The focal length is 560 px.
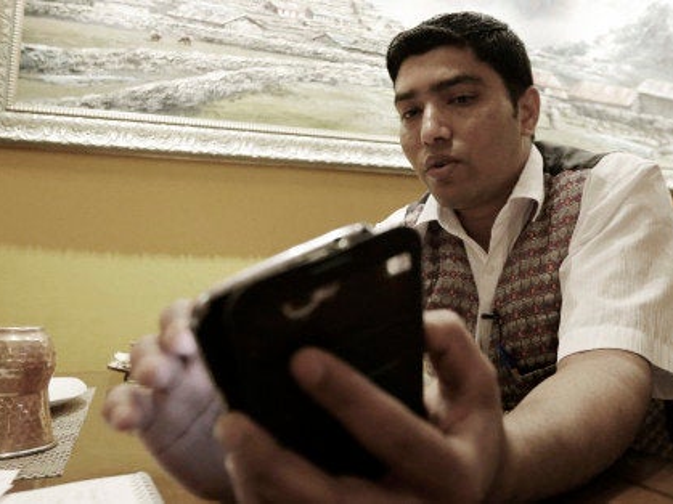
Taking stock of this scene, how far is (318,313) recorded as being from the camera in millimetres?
228

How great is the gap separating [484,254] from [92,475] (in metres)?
0.67

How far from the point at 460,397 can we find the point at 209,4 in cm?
141

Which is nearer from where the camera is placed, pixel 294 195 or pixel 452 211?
pixel 452 211

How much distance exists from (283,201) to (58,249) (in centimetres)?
52

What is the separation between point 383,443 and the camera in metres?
0.23

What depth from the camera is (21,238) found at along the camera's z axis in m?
1.33

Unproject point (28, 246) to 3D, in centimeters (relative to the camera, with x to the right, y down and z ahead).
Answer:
(-68, -1, 133)

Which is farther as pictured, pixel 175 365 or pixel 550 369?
pixel 550 369

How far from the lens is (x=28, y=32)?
4.39 ft

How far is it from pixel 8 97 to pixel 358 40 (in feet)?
2.74

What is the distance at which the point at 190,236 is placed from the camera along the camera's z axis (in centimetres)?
140

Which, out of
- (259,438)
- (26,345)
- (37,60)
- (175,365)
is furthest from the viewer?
(37,60)

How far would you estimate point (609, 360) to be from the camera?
1.81 feet

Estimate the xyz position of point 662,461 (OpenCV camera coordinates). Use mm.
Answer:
(277, 179, 451)

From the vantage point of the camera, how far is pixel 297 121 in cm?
144

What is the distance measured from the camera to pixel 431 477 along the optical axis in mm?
236

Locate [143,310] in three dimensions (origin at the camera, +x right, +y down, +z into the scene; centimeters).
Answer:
(-45, 14, 136)

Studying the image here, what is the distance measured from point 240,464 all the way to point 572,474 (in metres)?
0.27

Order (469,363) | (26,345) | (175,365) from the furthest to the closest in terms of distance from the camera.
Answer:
(26,345)
(175,365)
(469,363)

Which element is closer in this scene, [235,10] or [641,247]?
[641,247]

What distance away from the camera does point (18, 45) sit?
1333 mm

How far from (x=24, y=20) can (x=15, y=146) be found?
292 millimetres
